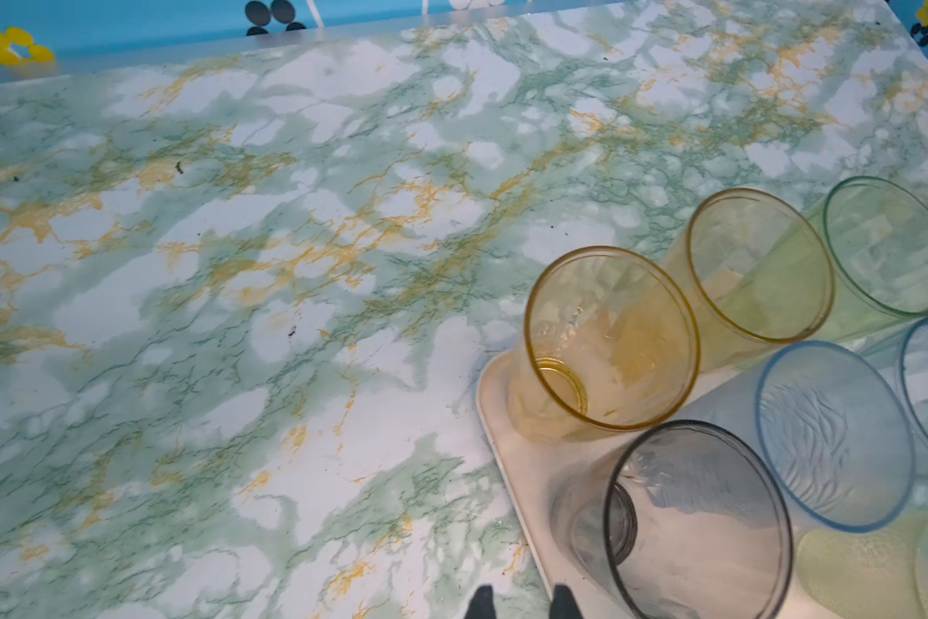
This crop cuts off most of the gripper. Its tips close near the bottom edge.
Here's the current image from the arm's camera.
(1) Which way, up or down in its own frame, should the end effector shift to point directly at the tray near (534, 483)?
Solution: Move down.
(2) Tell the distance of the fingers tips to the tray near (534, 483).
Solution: The tray near (534, 483) is 21.8 cm away.
